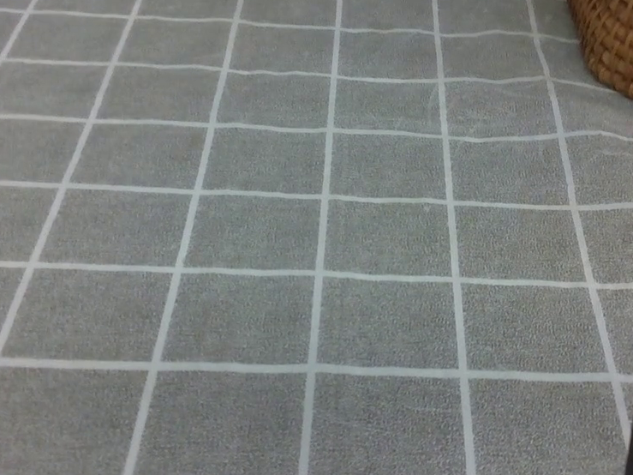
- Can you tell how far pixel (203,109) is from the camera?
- 33.2 cm.
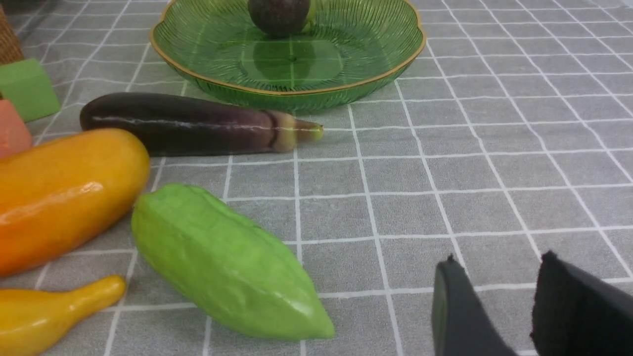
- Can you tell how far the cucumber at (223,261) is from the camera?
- 20.9 cm.
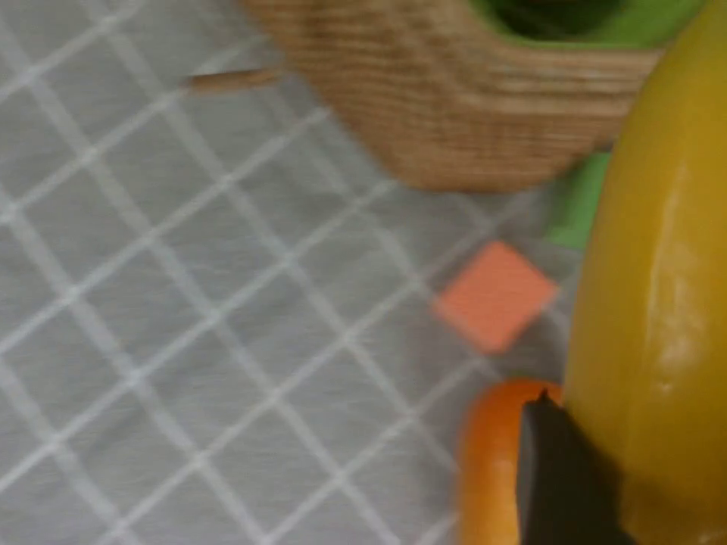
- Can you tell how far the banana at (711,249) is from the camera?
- 8.4 cm.
